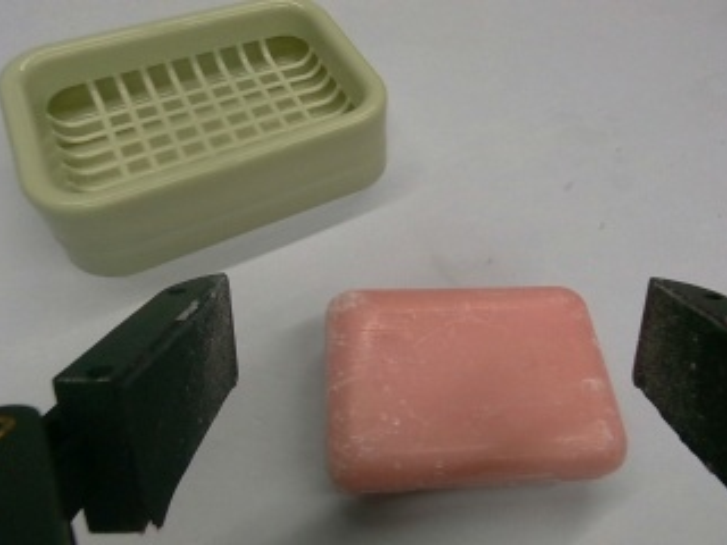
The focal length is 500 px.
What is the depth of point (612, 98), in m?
0.24
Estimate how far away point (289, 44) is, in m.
0.21
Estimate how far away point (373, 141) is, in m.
0.18
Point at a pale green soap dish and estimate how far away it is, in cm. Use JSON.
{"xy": [189, 126], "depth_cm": 18.2}
